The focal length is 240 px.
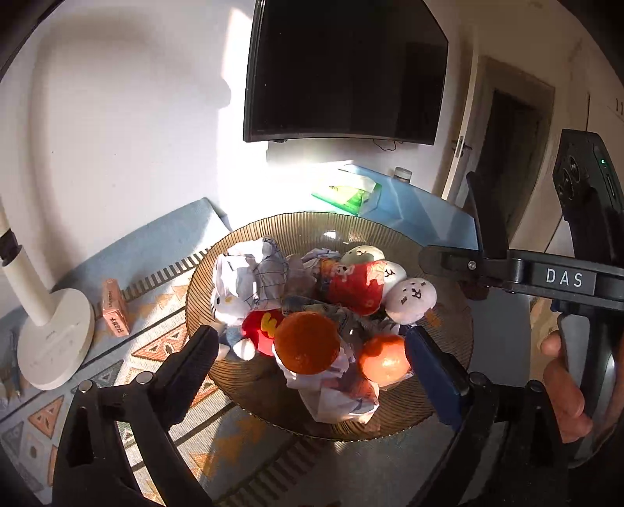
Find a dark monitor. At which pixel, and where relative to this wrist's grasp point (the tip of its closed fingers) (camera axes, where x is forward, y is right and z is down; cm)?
(342,70), offset (19.0, 5.9, -36.7)

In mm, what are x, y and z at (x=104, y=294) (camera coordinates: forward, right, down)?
(192, -227, 38)

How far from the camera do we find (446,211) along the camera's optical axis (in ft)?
1.47

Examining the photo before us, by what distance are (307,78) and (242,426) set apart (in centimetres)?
43.7

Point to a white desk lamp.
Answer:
[50,339]

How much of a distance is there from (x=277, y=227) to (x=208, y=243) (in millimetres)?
138

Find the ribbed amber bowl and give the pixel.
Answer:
[273,233]

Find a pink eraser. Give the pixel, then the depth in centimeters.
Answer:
(116, 308), 18.7 centimeters

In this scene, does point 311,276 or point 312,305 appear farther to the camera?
point 311,276

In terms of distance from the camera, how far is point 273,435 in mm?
160

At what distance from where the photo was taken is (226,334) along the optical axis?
0.585 ft

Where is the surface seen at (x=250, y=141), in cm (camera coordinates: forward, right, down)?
(29.3, -8.0, -16.3)

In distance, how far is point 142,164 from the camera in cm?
27.0

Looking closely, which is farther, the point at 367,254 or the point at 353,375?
the point at 367,254

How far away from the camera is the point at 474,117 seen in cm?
126.0

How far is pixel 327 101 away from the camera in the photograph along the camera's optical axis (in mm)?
340

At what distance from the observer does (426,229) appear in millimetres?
497

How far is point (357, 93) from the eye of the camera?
0.38m

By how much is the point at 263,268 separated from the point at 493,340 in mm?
334

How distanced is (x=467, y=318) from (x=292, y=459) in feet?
0.66

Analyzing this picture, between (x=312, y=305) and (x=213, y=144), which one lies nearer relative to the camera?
(x=312, y=305)
